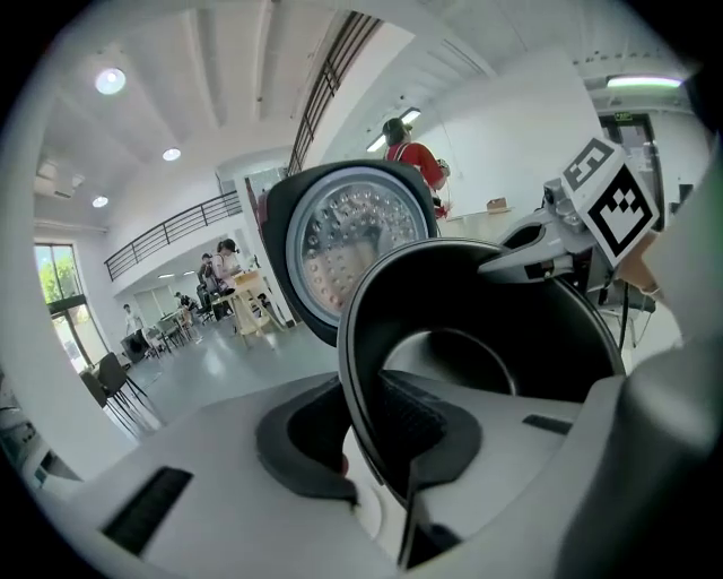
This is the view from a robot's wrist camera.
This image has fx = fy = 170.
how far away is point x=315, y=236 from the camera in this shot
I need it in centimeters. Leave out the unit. 20.4
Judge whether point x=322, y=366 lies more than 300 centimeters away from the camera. Nope.
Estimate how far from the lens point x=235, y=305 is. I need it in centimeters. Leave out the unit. 180.9
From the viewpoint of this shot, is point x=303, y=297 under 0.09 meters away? Nope.
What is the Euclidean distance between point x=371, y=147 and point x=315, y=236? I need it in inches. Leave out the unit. 126.5
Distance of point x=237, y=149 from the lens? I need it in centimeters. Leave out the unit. 373.6
